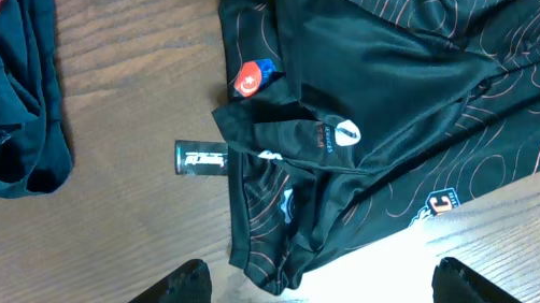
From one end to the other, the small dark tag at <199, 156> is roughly 4.5 centimeters.
